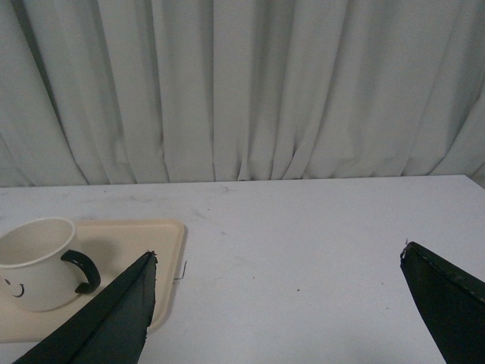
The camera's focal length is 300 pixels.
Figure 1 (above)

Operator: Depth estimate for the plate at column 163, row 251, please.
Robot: about 480 millimeters
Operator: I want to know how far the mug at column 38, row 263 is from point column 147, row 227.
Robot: about 200 millimeters
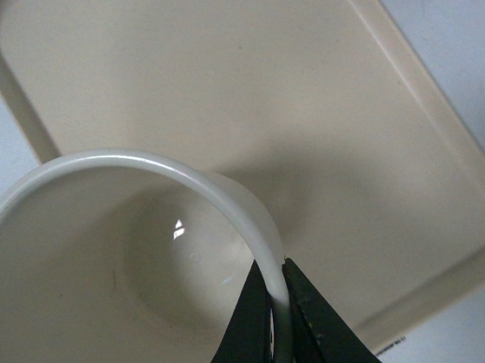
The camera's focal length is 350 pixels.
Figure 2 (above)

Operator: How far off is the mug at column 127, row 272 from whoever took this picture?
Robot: about 169 millimeters
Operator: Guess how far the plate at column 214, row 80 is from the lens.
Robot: about 213 millimeters
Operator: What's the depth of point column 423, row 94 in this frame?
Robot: about 205 millimeters
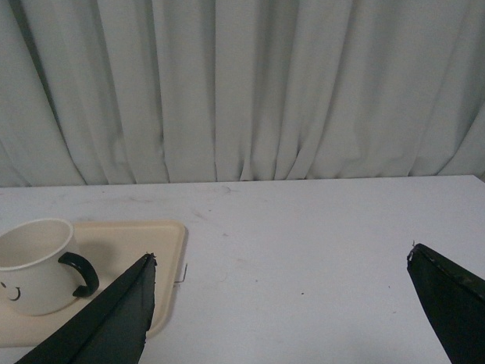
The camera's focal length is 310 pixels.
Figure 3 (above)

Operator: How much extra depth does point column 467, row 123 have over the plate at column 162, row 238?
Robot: about 93 millimeters
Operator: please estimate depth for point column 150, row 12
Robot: about 465 millimeters
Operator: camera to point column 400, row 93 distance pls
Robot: about 551 millimeters
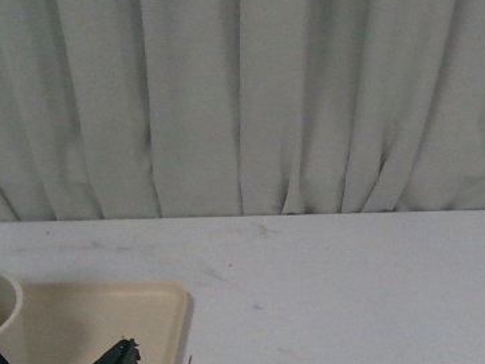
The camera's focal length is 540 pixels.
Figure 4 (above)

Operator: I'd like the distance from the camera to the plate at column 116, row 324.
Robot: about 499 millimeters
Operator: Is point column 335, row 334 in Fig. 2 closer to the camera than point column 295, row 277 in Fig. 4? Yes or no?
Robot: yes
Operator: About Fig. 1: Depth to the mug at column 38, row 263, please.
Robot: about 341 millimeters
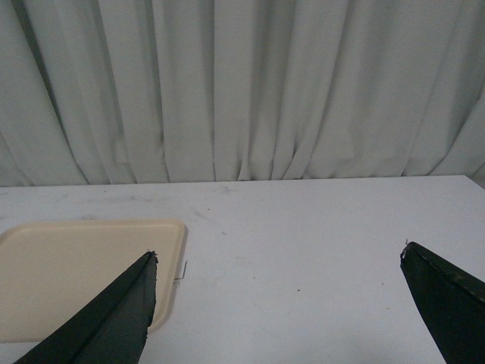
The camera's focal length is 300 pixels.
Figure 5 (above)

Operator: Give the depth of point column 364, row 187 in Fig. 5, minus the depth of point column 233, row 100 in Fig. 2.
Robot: 434 millimeters
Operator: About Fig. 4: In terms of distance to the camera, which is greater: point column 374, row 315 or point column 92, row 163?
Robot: point column 92, row 163
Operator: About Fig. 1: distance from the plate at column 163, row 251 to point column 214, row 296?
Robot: about 121 millimeters
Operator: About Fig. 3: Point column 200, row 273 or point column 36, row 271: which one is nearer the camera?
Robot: point column 36, row 271
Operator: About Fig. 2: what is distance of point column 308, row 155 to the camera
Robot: about 208 millimeters
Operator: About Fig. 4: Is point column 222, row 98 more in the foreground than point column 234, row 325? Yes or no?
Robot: no
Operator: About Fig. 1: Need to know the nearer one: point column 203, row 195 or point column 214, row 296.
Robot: point column 214, row 296
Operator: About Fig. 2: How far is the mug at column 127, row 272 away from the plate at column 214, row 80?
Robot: about 123 millimeters
